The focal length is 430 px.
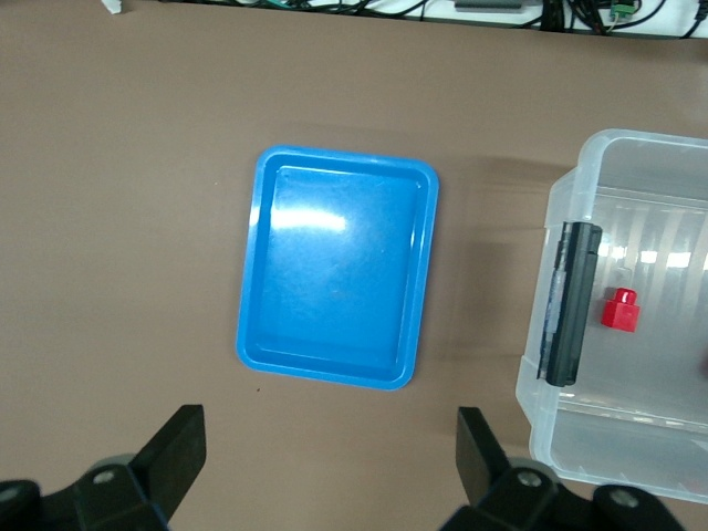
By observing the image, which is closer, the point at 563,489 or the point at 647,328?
the point at 563,489

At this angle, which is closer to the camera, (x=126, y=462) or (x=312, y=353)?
(x=126, y=462)

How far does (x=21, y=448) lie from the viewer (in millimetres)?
698

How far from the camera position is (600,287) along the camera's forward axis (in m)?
0.619

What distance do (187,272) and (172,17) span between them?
15.44 inches

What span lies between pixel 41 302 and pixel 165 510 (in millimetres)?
728

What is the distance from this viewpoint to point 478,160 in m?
0.626

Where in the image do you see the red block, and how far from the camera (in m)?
(621, 311), 0.583 m

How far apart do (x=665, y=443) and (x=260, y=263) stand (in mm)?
625

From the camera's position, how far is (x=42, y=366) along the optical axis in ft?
2.263

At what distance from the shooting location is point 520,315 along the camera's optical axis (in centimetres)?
63.1

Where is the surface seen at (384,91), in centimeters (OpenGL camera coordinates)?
(4.0, 26.5, -63.2)

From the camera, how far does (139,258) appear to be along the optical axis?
67.0 cm

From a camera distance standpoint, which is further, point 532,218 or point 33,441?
point 33,441

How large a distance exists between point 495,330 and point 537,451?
0.197m

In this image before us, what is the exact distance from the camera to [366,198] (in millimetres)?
638

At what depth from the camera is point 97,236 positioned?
673 mm

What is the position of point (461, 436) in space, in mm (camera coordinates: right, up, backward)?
(35, -56, -143)
